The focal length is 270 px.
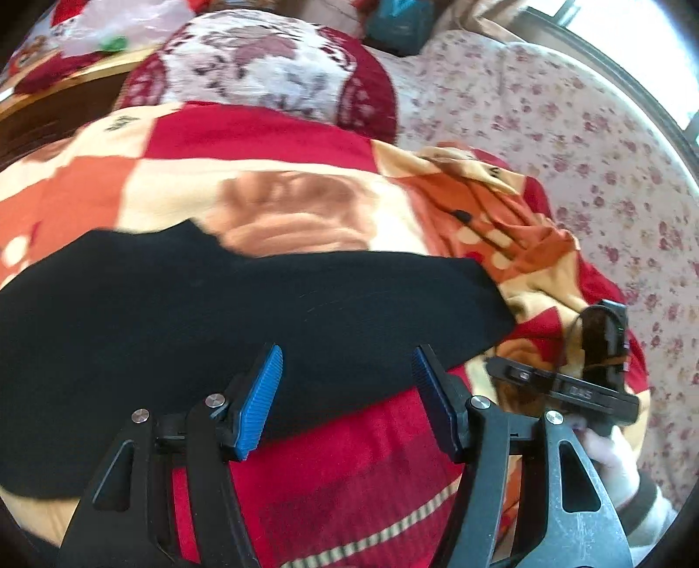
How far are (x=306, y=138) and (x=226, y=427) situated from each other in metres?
0.341

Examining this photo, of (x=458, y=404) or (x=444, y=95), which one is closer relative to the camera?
(x=458, y=404)

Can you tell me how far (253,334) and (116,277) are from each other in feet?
0.308

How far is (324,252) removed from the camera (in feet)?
0.713

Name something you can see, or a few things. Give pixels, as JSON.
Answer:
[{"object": "crumpled plastic bag", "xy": [126, 22]}, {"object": "pale floral sheet", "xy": [590, 144]}]

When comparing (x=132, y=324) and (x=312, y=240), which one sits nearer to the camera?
(x=132, y=324)

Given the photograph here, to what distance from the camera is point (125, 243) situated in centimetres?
12.5

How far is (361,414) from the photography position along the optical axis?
0.174m

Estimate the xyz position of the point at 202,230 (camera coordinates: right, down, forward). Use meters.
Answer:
(-0.107, -0.041, 0.176)

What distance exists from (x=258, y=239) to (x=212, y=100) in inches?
11.20

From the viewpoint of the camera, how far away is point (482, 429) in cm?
6.2

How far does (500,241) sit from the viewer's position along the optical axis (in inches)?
13.05

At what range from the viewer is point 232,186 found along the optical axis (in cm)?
20.9

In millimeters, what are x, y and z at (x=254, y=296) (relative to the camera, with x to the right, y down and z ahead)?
(-58, 7, 163)

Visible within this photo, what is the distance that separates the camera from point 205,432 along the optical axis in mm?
61

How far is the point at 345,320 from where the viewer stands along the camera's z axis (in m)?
0.189

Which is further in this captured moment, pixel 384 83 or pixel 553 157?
pixel 384 83

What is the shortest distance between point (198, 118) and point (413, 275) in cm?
29.3
